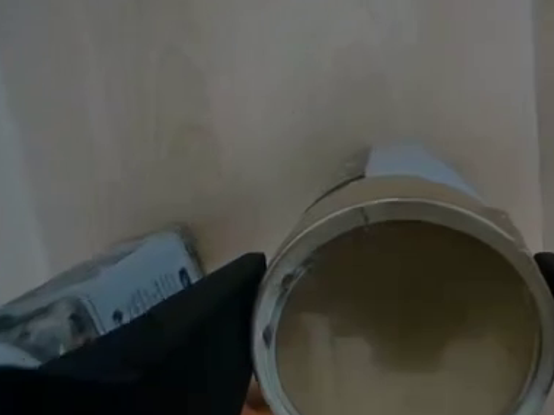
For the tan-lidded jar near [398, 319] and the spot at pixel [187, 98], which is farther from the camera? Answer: Of the tan-lidded jar near [398, 319] and the spot at pixel [187, 98], the one farther from the camera is the spot at pixel [187, 98].
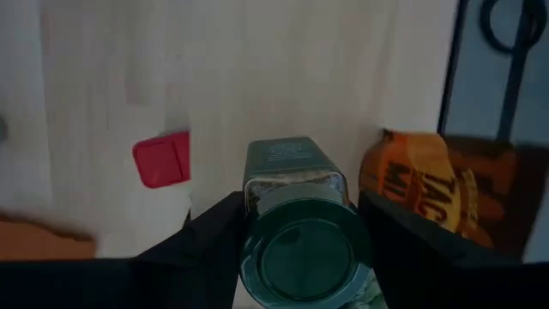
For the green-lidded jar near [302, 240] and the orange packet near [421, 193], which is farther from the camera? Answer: Of the green-lidded jar near [302, 240] and the orange packet near [421, 193], the one farther from the camera is the orange packet.
